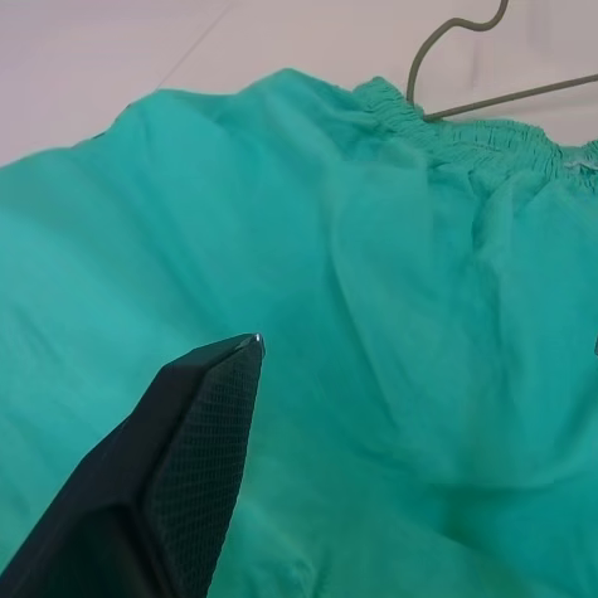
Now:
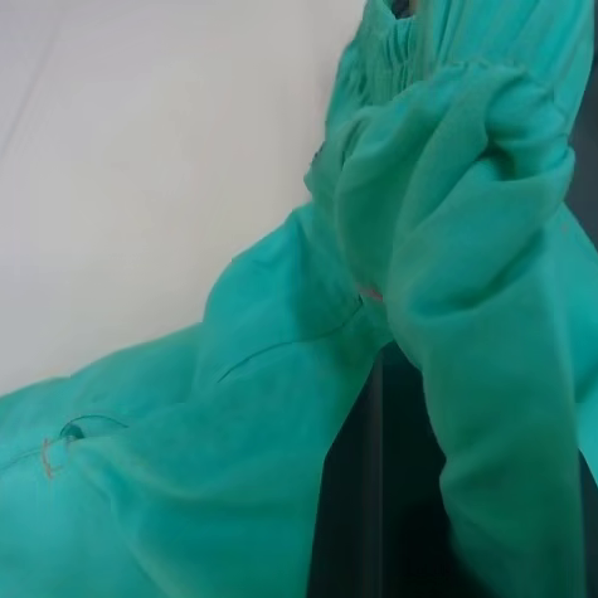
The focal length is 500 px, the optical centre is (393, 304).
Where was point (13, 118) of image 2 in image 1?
[233, 0]
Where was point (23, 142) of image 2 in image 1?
[235, 19]
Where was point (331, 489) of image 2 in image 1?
on the gripper
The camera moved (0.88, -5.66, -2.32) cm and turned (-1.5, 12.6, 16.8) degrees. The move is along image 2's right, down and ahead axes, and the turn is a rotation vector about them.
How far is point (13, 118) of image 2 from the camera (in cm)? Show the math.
Same point in image 1: (233, 0)
Lens distortion: too large to triangulate
Depth by eye ≈ 37.5 cm
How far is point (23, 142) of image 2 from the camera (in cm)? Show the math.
Same point in image 1: (235, 19)
Lens distortion: too large to triangulate
Depth by eye ≈ 35.9 cm
